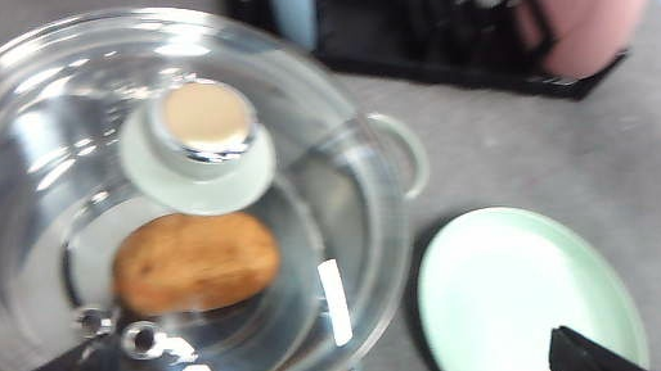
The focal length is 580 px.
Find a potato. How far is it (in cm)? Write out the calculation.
Position in the image: (181, 262)
Edge pixels: (114, 270), (277, 253)
Size in the image = √((277 - 114)² + (270 - 253)²) = 164 px
True size ≈ 9.2 cm
Depth = focal length × true size / size in the image = 580 × 9.2 / 164 = 32.5 cm
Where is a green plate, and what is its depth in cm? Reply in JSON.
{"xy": [508, 275], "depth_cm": 52.1}
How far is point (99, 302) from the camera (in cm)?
36.7
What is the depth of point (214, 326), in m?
0.383
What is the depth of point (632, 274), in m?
0.570
